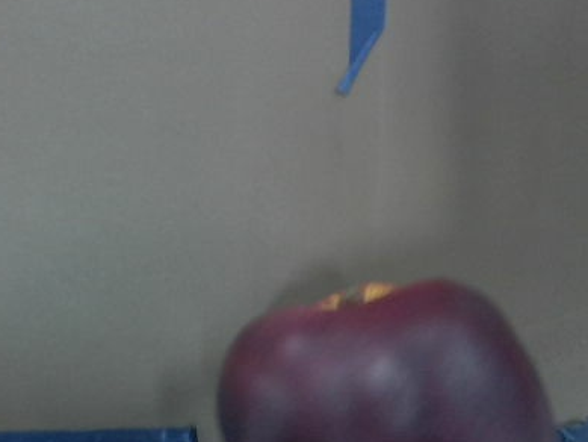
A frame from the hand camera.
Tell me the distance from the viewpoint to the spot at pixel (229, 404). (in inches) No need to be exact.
7
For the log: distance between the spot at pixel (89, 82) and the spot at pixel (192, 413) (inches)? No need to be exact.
4
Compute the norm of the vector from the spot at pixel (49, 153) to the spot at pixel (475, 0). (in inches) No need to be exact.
5
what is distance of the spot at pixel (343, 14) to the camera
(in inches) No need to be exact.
8
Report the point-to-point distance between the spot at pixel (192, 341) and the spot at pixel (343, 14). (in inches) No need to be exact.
4
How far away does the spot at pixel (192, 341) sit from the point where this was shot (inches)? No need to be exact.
8
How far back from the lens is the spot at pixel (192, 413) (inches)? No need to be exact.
8
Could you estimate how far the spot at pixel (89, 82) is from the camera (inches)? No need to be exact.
7
